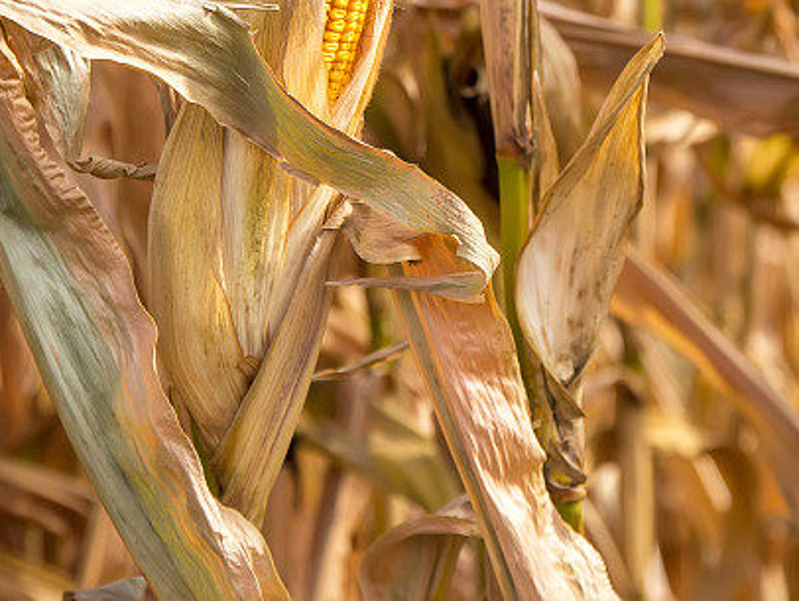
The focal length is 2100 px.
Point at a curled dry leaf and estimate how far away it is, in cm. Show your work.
Location: (492, 438)
Opposite edges: (426, 237), (559, 596)
Span in pixels = sqrt((559 - 426)**2 + (596 - 237)**2) = 383 px
Physical span ~ 14.8 cm
Distance = focal length * physical span / span in pixels = 2100 * 14.8 / 383 = 81.1 cm
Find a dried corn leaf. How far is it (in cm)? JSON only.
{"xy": [756, 85], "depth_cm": 114.7}
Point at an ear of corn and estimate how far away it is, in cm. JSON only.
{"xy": [243, 184], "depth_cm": 78.5}
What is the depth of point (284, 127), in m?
0.753
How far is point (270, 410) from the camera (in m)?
0.797
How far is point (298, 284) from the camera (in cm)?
79.6
